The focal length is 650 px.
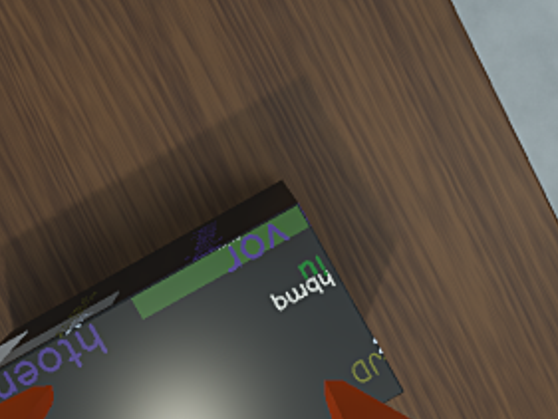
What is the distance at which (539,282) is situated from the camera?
1.050 ft

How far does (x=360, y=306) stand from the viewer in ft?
1.035

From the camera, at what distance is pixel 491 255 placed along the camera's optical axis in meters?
0.316

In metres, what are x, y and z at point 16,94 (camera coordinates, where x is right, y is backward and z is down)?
(-0.121, -0.287, -0.053)

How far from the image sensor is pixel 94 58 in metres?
0.287

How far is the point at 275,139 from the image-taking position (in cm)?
30.0

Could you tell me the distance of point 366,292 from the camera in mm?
315

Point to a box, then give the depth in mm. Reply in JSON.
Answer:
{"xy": [181, 372], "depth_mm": 240}

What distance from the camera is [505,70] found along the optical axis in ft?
3.332

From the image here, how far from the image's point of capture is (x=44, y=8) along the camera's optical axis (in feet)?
0.925
